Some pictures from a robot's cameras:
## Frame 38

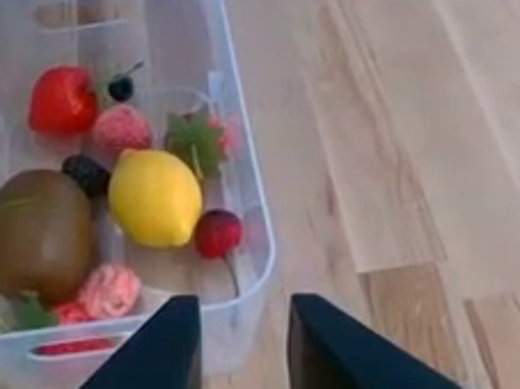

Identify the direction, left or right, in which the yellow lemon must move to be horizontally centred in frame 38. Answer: Right.
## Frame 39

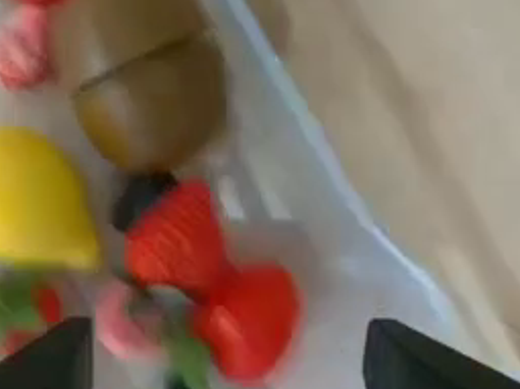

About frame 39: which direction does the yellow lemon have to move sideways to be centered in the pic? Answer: Right.
